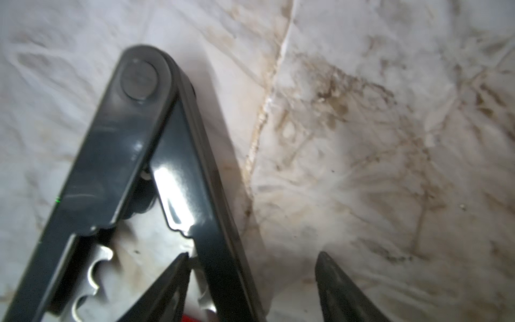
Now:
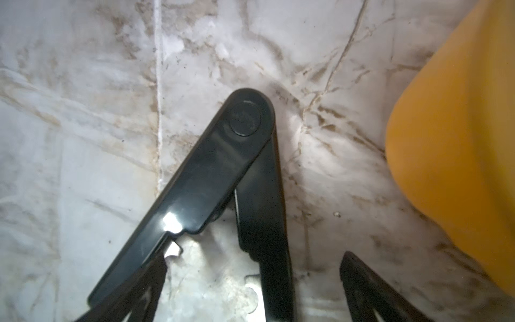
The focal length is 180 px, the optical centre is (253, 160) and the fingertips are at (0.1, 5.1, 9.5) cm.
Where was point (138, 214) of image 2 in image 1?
[232, 130]
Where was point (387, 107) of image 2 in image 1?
out of view
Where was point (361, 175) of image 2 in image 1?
[502, 175]
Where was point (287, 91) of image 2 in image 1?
[451, 53]
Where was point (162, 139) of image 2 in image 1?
[285, 53]
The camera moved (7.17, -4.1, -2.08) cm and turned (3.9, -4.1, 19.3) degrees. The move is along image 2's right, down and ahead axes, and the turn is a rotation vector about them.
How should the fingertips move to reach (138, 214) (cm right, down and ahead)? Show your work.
In image 1: (232, 130)
Lens distortion: small
With the camera's turn undone = (232, 130) rotated by (-3.9, 4.1, -19.3) degrees = (238, 149)
Shift in x = 238 - 138 = 100 px
Pixels from centre = 238 - 253 = -15 px
Depth = (focal length · move right - pixels from centre · move ahead) / shift = (180 · 7.17 - (-15) · (-2.08)) / 100 = (1290.6 - 31.2) / 100 = 1259.4 / 100 = 12.6 cm
Right of the camera ≈ -8.0 cm
Down from the camera ≈ 3.6 cm
From the fingertips = (right, down, depth) - fingertips = (-8.0, 3.6, 12.6) - (0.1, 5.1, 9.5) = (-8.1, -1.5, 3.1) cm
Between the fingers? no
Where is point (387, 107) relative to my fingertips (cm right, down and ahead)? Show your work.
In image 1: out of view, so can't triangulate
Depth ≈ 10.8 cm
Right of the camera ≈ 8.0 cm
Down from the camera ≈ -2.9 cm
From the fingertips = (right, down, depth) - fingertips = (8.0, -2.9, 10.8) - (0.1, 5.1, 9.5) = (7.9, -8.0, 1.3) cm
Between the fingers? no
